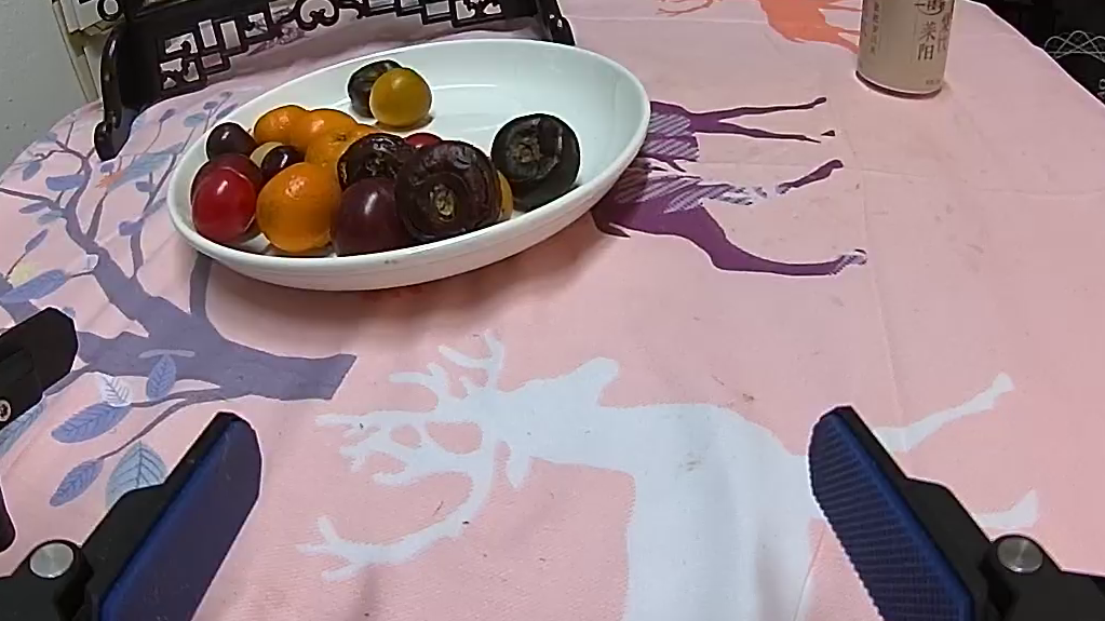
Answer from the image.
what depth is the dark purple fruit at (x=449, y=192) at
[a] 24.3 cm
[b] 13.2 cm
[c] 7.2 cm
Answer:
[a]
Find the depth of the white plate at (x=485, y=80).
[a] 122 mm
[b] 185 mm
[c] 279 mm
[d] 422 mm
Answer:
[d]
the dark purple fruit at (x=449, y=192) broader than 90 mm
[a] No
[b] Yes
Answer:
[a]
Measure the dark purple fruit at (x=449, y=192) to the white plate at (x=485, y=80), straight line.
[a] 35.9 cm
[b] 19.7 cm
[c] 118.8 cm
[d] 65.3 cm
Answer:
[b]
